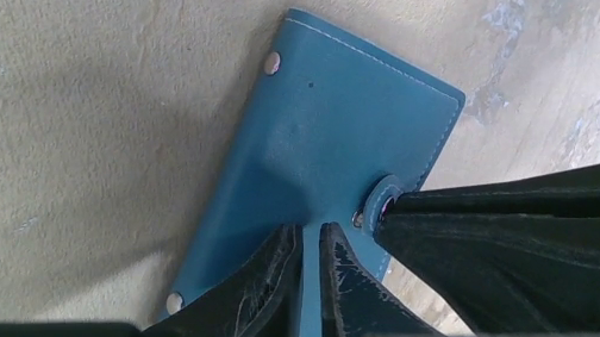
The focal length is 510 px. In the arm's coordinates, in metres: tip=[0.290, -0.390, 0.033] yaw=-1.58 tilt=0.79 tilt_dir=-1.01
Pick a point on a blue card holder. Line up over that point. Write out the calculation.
Blue card holder: pixel (349, 118)
Spot straight below the gripper: (266, 202)
Gap right in the picture ≈ 0.020 m
Gap up in the picture ≈ 0.029 m
Picture right, in the arm's axes = (cos(yaw), sin(yaw)) = (cos(-1.58), sin(-1.58)) = (-0.009, -1.000)
Picture up, in the arm's axes = (-sin(yaw), cos(yaw)) = (1.000, -0.009)
Move = gap right × picture right + gap up × picture up = 0.020 × (-0.009, -1.000) + 0.029 × (1.000, -0.009) = (0.029, -0.020) m
Target = tip + move = (0.290, -0.390) + (0.029, -0.020) = (0.319, -0.410) m
Length of the move = √(0.029² + (-0.020)²) = 0.035 m
Lined up to begin with (within 0.02 m)? 0.035 ≥ 0.02, so no
